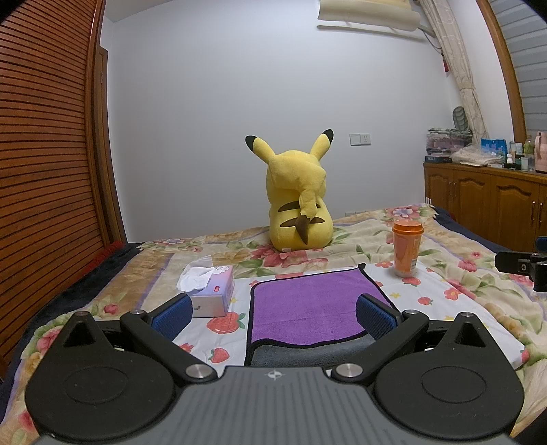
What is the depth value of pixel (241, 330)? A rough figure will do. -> About 47 cm.
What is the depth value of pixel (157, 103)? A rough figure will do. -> About 163 cm.
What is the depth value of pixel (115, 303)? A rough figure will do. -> About 57 cm.
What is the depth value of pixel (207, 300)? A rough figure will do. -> About 51 cm.
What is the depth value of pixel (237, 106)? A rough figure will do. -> About 170 cm.
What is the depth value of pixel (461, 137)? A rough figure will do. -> About 149 cm.
